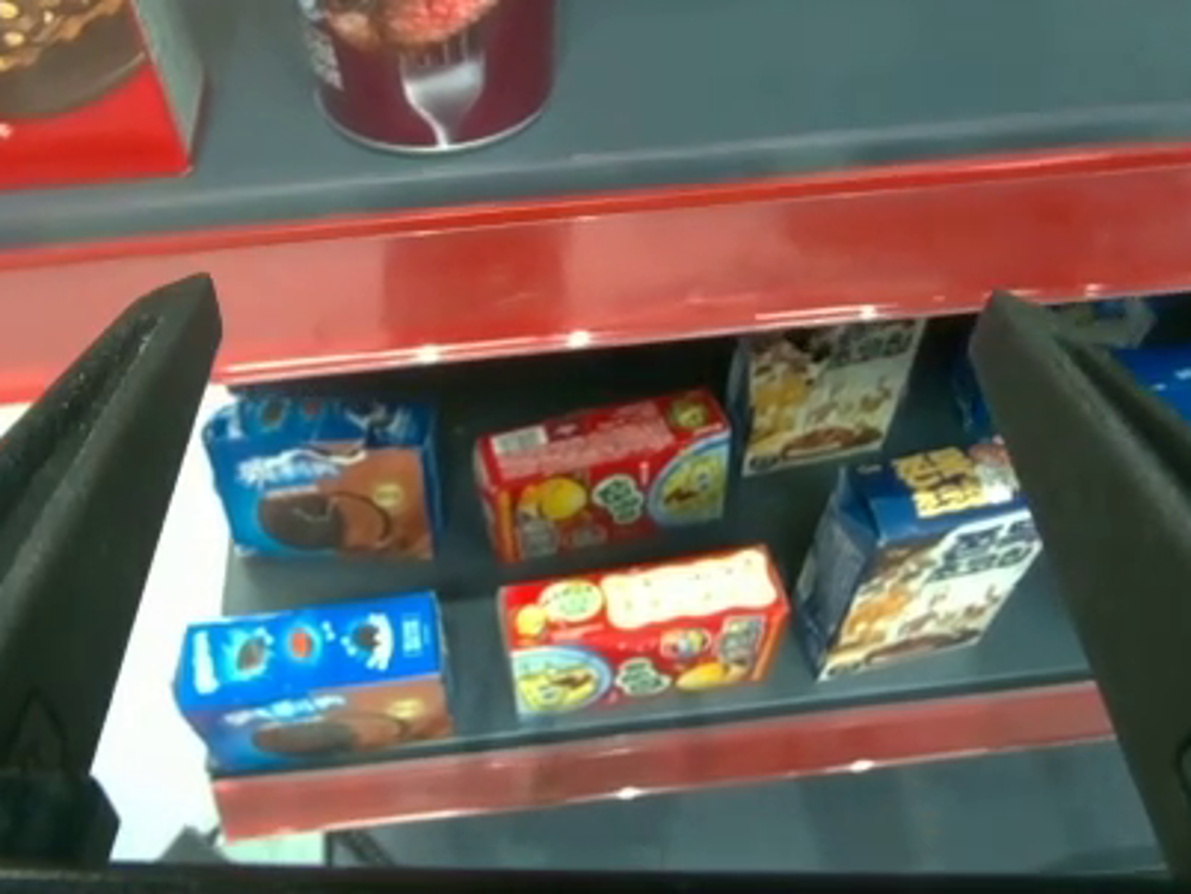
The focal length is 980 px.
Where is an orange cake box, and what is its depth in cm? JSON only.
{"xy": [641, 632], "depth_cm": 45.5}
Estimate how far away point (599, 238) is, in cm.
22.1
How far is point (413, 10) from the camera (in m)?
0.20
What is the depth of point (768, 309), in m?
0.23
